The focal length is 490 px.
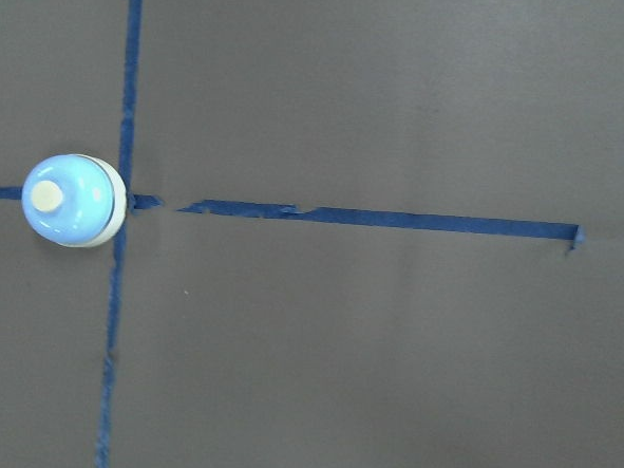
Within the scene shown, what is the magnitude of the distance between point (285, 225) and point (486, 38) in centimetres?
18.0

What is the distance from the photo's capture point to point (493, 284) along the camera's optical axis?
1.040 feet

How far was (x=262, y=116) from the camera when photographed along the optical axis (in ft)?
1.098

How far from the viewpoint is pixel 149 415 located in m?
0.340

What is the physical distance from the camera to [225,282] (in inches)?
13.21

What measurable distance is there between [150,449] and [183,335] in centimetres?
8.3

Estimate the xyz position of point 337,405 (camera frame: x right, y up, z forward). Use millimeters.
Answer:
(17, -114, 326)

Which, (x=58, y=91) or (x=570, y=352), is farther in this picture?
(x=58, y=91)

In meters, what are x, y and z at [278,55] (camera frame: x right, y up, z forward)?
(-0.023, 0.123, 0.334)

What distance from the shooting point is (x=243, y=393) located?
1.094ft

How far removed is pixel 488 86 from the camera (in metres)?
0.319

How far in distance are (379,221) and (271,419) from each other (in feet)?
0.501

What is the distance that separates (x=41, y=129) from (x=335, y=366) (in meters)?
0.270

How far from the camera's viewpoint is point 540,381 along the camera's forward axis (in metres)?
0.313

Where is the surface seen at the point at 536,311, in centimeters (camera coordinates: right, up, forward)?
(14.3, -4.9, 31.4)

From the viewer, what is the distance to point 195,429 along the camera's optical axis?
336 millimetres

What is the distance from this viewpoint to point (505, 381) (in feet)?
1.034

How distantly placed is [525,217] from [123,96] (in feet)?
0.942

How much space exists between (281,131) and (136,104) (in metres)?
0.107

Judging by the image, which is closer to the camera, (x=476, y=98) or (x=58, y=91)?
(x=476, y=98)

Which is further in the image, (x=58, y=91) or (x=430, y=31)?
(x=58, y=91)
